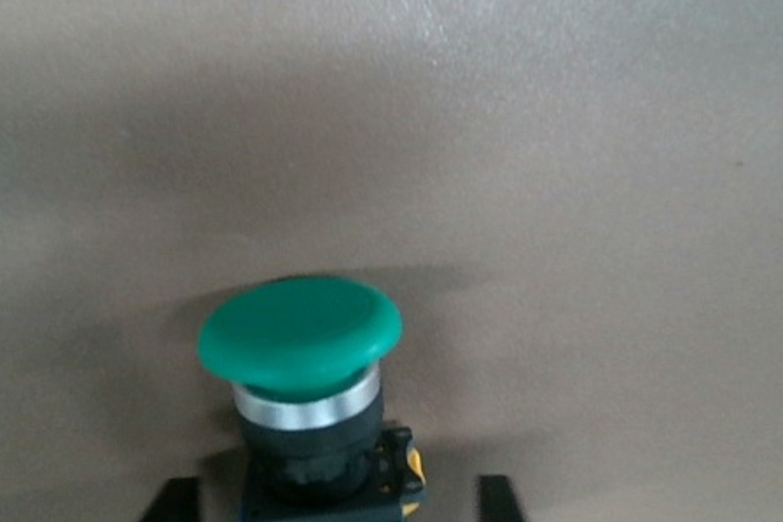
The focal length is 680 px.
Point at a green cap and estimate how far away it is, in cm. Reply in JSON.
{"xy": [296, 341], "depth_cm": 12.6}
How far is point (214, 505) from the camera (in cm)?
16.4
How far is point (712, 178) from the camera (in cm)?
15.1
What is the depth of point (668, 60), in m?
0.143
